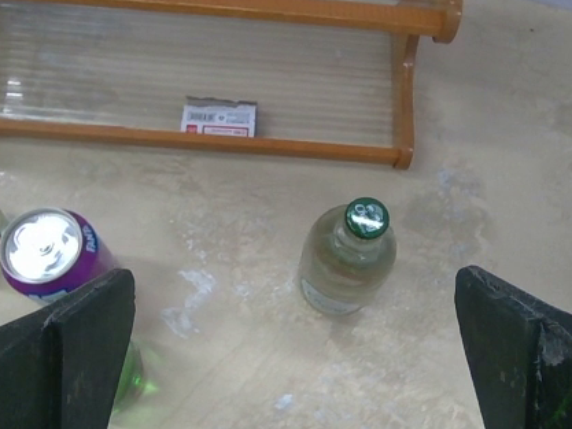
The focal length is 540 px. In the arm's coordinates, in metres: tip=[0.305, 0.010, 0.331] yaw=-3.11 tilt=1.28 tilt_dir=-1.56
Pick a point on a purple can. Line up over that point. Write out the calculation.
Purple can: pixel (52, 252)
Going straight down, the gripper lands at: (275, 385)
Error right in the image: about -0.152 m
Error up in the image: about 0.074 m
Image right, in the arm's axes = (cos(yaw), sin(yaw)) = (cos(-3.11), sin(-3.11)) = (-1.000, -0.032)
Image up, in the arm's axes = (-sin(yaw), cos(yaw)) = (0.032, -1.000)
Move = error right * image right + error up * image up = -0.152 * (-1.000, -0.032) + 0.074 * (0.032, -1.000) = (0.154, -0.069) m
Target = tip + move = (0.305, 0.010) + (0.154, -0.069) = (0.459, -0.059) m
Distance to move = sqrt(0.154^2 + (-0.069)^2) = 0.169 m
Already lined up (within 0.02 m)? 0.169 >= 0.02, so no
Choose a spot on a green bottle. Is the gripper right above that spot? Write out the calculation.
Green bottle: pixel (349, 254)
Going straight down, the gripper lands at: (275, 385)
Error right in the image: about 0.043 m
Error up in the image: about 0.066 m
Image right, in the arm's axes = (cos(yaw), sin(yaw)) = (cos(-3.11), sin(-3.11)) = (-1.000, -0.032)
Image up, in the arm's axes = (-sin(yaw), cos(yaw)) = (0.032, -1.000)
Move = error right * image right + error up * image up = 0.043 * (-1.000, -0.032) + 0.066 * (0.032, -1.000) = (-0.041, -0.067) m
Target = tip + move = (0.305, 0.010) + (-0.041, -0.067) = (0.264, -0.057) m
Distance to move = sqrt((-0.041)^2 + (-0.067)^2) = 0.079 m
Lined up (within 0.02 m)? 0.079 >= 0.02, so no
